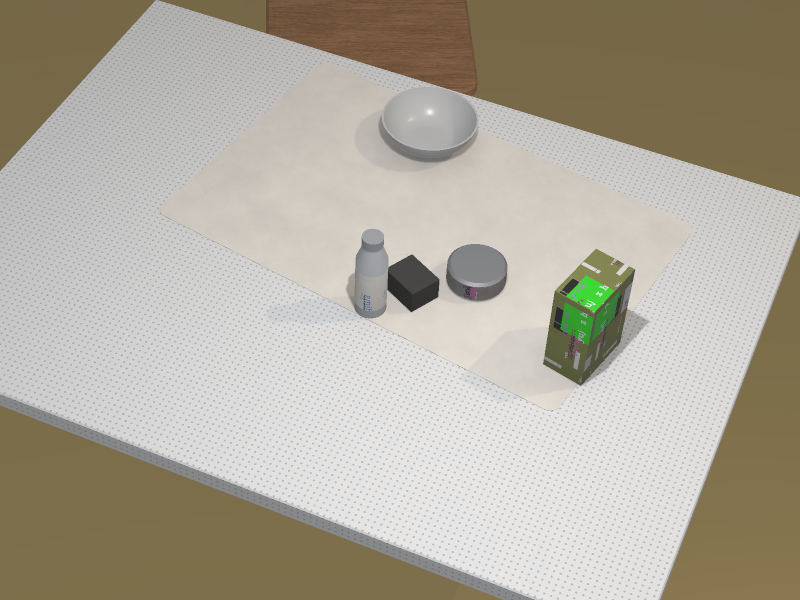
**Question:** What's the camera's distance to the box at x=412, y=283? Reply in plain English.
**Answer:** In this image, the depth of the box at x=412, y=283 is roughly 2.24 m.

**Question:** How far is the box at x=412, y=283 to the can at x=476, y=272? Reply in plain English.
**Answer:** Going straight from the box at x=412, y=283 to the can at x=476, y=272 covers 0.09 m.

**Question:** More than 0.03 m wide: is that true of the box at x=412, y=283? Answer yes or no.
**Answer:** yes

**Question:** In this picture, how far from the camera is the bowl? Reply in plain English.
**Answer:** The distance from the camera to the bowl is 2.52 m.

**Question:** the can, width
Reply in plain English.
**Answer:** In reality, the can is 0.08 m wide.

